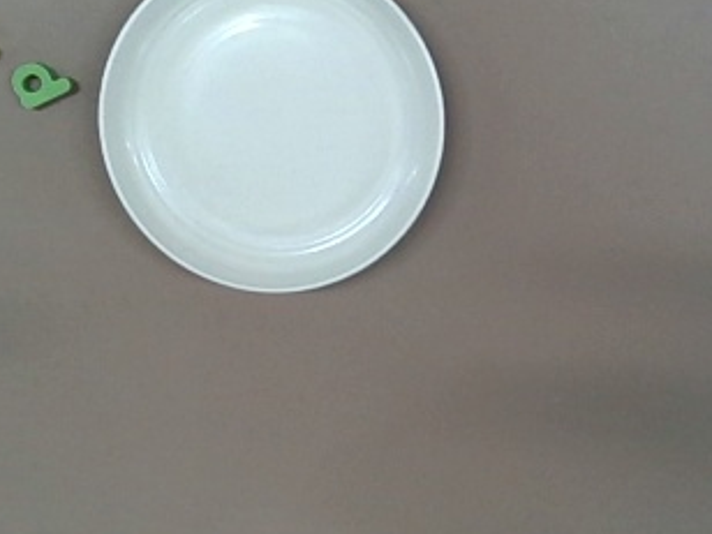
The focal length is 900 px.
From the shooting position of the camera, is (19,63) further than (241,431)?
No

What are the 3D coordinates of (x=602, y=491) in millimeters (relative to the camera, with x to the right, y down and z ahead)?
(164, 149, 593)

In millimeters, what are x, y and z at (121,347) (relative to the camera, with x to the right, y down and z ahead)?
(-150, 51, 576)

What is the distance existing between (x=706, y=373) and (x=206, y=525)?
34.4cm

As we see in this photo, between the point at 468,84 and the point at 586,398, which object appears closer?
the point at 468,84

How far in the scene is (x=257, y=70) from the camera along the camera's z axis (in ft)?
1.726

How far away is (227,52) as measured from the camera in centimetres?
52.3

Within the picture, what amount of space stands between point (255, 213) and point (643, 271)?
24.4 cm

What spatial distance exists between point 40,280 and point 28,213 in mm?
43

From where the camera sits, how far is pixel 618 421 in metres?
0.581

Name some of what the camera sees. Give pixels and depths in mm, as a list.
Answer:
- beige plate (273, 119): 533 mm

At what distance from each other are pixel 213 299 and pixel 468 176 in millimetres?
176

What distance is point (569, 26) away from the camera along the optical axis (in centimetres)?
52.0

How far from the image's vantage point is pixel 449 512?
1.968ft

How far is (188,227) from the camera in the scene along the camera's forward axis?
21.45 inches

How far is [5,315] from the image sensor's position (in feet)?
1.880

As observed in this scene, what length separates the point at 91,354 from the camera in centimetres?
57.8
